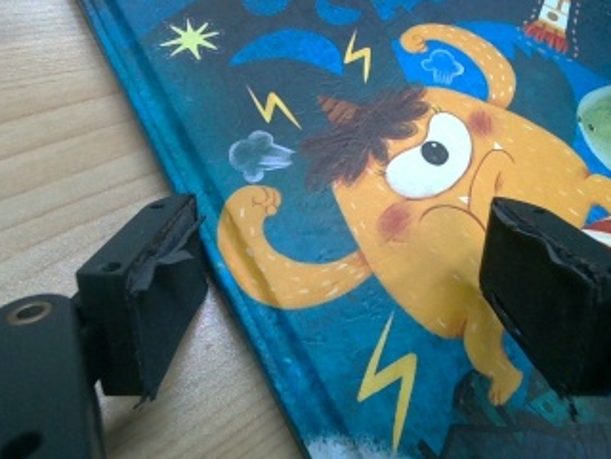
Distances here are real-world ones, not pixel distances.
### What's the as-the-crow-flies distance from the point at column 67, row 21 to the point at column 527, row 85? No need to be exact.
around 15 cm

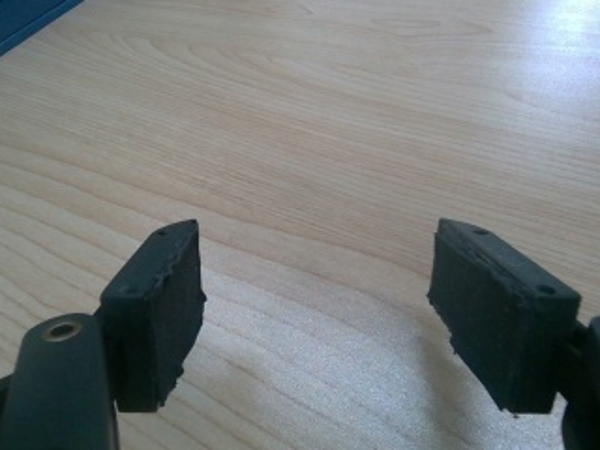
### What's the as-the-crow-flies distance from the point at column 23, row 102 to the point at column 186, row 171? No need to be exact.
around 13 cm

